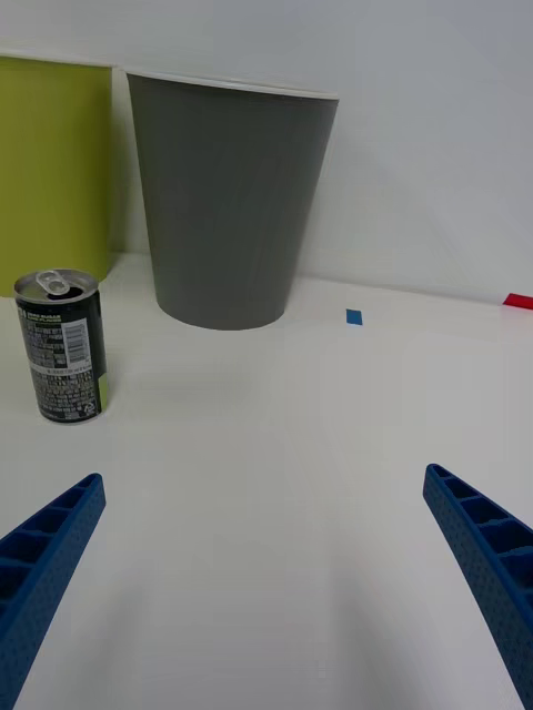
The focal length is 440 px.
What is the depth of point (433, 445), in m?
0.351
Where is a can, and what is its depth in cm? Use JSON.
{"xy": [61, 322], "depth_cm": 27.6}
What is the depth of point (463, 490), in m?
0.130
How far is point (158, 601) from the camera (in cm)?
22.4
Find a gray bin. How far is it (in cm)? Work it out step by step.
Pixel: (228, 198)
Endpoints: (206, 326), (233, 85)
Apparent size = √((233 - 206)² + (326 - 85)²) = 243 px
Actual size ≈ 22.5 cm
Distance = focal length · actual size / apparent size = 440 · 22.5 / 243 = 40.7 cm
